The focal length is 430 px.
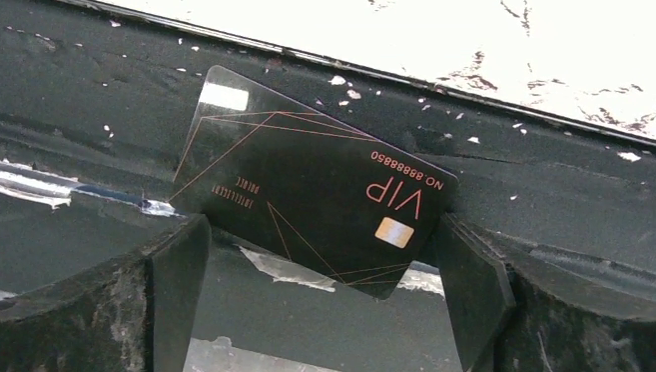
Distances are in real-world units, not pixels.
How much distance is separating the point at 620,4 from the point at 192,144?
0.419 feet

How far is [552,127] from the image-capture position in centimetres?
12.7

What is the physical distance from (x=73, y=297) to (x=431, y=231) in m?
0.107

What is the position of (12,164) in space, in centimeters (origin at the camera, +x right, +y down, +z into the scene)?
(-11.2, -0.8, 15.6)

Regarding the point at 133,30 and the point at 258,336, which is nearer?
the point at 133,30

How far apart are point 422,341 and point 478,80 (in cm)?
10.5

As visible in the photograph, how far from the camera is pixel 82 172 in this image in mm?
155

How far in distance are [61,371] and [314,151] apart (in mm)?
82

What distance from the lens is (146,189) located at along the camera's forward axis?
15.6 cm

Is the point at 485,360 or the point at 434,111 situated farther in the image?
the point at 434,111

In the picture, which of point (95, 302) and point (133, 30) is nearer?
point (95, 302)

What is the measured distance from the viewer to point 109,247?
0.550ft

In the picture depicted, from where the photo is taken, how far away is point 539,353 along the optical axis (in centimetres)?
7.2

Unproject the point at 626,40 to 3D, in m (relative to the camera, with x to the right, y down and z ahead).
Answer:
(0.081, -0.039, 0.112)

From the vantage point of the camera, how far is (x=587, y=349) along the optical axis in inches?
2.28

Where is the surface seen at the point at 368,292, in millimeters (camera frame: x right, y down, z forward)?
(14, 36, 148)

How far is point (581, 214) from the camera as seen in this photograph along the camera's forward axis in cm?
14.0

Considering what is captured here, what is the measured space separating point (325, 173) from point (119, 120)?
0.071 metres

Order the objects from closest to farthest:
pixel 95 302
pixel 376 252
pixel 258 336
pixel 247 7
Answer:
pixel 95 302 < pixel 247 7 < pixel 376 252 < pixel 258 336

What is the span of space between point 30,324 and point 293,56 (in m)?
0.091

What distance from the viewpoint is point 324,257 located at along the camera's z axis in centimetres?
14.3

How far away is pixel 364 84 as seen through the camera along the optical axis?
128 millimetres

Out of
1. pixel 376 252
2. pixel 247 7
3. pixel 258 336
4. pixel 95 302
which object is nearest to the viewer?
pixel 95 302
